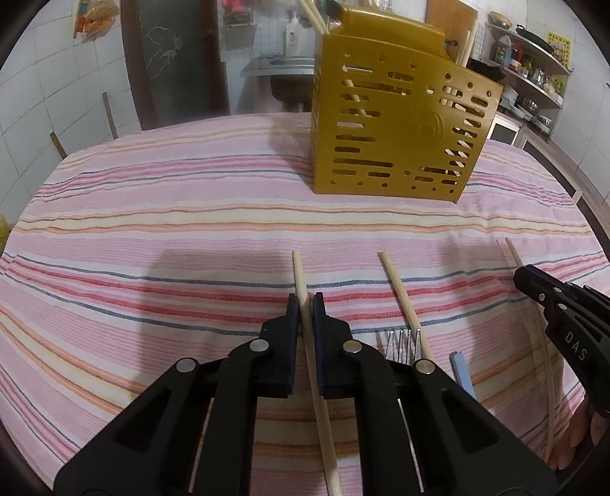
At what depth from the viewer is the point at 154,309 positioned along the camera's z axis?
120mm

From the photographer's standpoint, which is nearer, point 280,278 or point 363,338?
point 363,338

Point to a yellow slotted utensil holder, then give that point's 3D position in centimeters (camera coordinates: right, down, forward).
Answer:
(396, 133), at (6.8, -8.1, 15.2)

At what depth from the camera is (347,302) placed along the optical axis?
0.428ft

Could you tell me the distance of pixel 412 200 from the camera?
0.192m

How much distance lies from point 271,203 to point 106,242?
14.9 centimetres

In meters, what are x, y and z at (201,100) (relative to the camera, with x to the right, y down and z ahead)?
(-0.649, -0.890, 1.171)

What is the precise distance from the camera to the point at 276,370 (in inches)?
2.54

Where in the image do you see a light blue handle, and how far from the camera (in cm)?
(461, 370), 9.9 cm

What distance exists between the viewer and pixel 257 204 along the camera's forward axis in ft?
0.589

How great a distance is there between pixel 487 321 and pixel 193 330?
0.609 feet

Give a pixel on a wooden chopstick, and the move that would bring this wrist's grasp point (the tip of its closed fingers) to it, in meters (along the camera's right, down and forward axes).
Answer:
[300, 282], offset (-0.002, -0.012, 0.002)

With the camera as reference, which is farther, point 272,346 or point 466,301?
point 466,301

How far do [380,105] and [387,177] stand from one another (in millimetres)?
65

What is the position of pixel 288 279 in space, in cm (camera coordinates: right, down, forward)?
(-1.0, 2.2, 13.9)

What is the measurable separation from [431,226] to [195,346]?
0.188 metres

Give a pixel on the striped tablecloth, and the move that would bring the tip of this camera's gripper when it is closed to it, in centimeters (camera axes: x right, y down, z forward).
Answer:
(152, 213), offset (-13.0, -6.0, 3.9)

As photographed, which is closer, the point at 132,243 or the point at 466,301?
the point at 466,301

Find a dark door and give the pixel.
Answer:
[171,57]

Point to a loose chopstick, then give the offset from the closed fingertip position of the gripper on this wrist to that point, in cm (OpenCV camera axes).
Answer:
(400, 297), offset (5.8, -0.2, 0.0)

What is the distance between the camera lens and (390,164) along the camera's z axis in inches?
6.88

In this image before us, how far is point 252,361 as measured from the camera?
0.065 m

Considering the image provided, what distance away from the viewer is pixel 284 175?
0.206m
